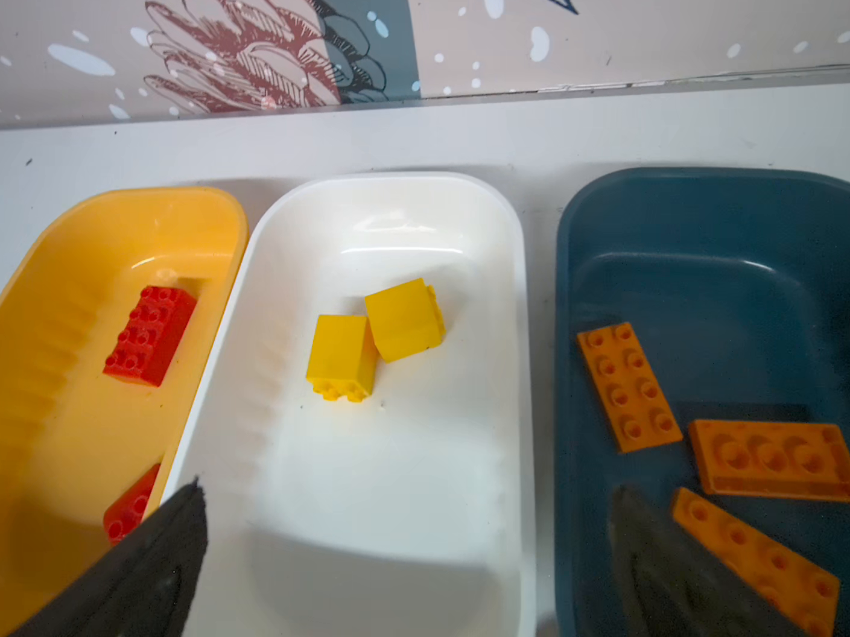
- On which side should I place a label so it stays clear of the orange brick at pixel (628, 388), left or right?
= left
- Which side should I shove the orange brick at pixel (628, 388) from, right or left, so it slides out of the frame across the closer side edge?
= left
